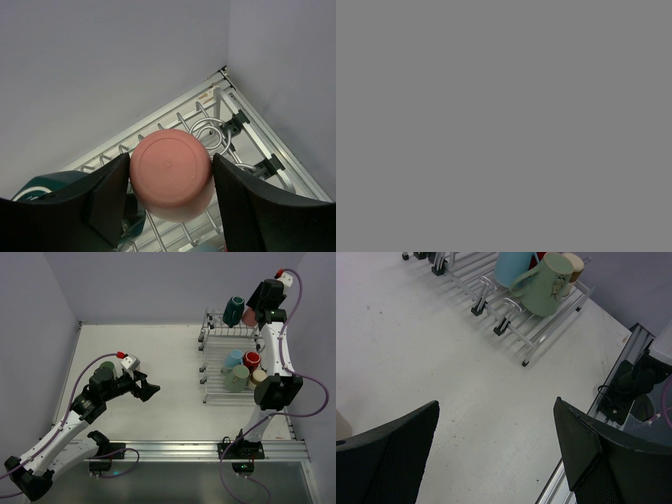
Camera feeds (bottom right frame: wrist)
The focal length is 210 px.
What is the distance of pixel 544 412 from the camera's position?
45.5cm

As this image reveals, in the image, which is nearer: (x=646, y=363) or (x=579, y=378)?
(x=646, y=363)

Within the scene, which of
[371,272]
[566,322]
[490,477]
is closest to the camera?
[490,477]

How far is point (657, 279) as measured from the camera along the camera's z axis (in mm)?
588

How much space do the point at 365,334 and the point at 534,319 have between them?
0.402 m

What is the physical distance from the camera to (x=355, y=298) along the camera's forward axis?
43.7 centimetres

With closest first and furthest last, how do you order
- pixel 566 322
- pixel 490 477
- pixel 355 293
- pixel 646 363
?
pixel 490 477
pixel 646 363
pixel 355 293
pixel 566 322

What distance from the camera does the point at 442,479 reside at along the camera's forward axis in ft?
1.130

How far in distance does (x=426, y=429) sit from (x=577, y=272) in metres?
0.528

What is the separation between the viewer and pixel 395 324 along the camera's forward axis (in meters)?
0.438

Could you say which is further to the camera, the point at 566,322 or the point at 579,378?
the point at 566,322

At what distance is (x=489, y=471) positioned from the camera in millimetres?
372

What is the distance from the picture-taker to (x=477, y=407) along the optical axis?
1.357 feet

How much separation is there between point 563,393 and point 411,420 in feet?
1.395

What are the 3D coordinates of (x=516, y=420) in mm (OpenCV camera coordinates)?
(19, 86, 427)

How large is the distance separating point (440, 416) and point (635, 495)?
0.361 meters

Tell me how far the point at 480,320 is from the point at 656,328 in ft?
1.909

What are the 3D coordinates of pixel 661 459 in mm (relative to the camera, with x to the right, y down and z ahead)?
(42, 22, 56)

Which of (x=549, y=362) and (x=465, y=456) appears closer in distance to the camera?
(x=465, y=456)

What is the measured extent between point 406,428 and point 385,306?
0.449 m

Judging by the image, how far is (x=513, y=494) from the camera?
366 mm

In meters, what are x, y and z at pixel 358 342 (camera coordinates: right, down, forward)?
(-0.292, -0.073, 0.399)

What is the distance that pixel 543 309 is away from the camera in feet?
1.622
